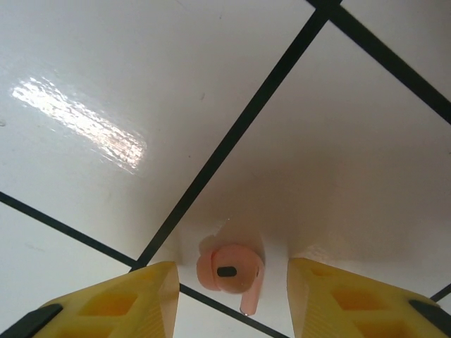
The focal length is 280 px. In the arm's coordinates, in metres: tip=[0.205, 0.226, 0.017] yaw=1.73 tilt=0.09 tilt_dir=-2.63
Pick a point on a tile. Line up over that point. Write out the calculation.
Tile: at (106, 70)
Where the gripper would land: (231, 274)
Error right in the picture ≈ -0.032 m
Error up in the picture ≈ 0.065 m
Picture right, in the arm's axes = (cos(yaw), sin(yaw)) = (cos(1.73), sin(1.73)) = (-0.159, 0.987)
Picture up, in the arm's axes = (-sin(yaw), cos(yaw)) = (-0.987, -0.159)
Move = error right · picture right + error up · picture up = -0.032 · (-0.159, 0.987) + 0.065 · (-0.987, -0.159) = (-0.059, -0.042) m
Goal = tip + move = (0.205, 0.226) + (-0.059, -0.042) = (0.146, 0.184) m
Length of the move = √((-0.059)² + (-0.042)²) = 0.072 m
Lined up to begin with (within 0.02 m)? 0.072 ≥ 0.02, so no
